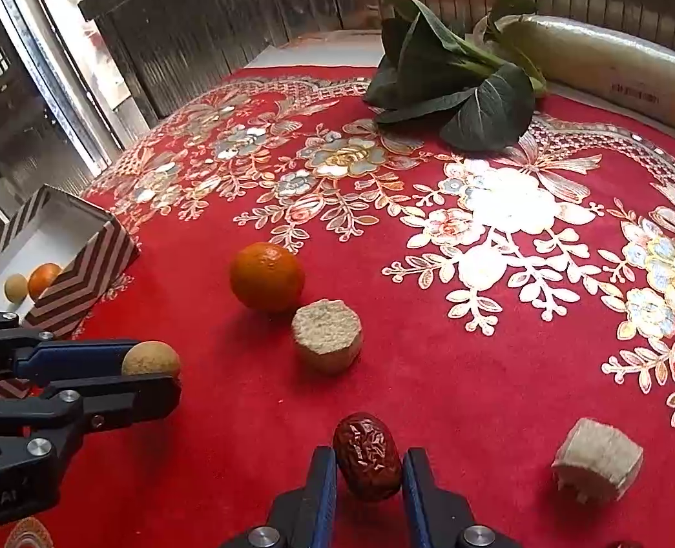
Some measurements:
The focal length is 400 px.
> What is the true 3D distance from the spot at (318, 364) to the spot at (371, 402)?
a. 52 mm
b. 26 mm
b
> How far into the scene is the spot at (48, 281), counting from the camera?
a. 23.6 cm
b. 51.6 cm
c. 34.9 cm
a
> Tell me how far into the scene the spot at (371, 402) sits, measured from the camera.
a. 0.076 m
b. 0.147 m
b
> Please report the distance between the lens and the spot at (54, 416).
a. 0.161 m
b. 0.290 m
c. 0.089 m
c
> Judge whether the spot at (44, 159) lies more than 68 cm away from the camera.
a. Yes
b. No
a
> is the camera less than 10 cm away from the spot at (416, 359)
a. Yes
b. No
b
